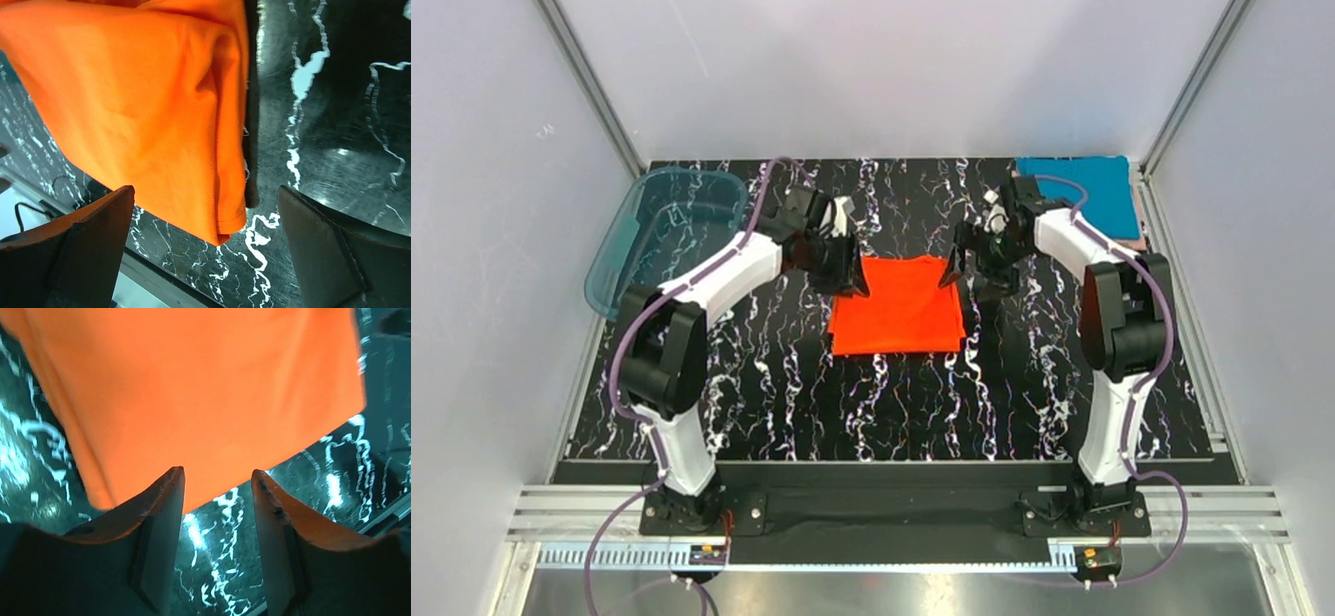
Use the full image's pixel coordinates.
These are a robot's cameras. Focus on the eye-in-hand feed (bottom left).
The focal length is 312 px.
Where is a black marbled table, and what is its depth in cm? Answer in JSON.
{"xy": [7, 442], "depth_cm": 18.5}
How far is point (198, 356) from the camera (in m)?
0.192
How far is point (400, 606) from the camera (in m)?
0.033
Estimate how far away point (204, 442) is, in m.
0.217
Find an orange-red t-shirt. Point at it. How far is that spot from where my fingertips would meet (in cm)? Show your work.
Where the fingertips would meet: pixel (218, 476), depth ≈ 14.9 cm
Orange-red t-shirt: pixel (196, 361), depth ≈ 19.2 cm
Forward = object depth - fingertip depth = 19.2 - 14.9 = 4.3 cm
Right of the fingertips ≈ -1.4 cm
Down from the fingertips ≈ -6.6 cm
Total distance = √(forward² + right² + down²) = √(4.3² + (-1.4)² + (-6.6)²) = 8.0 cm
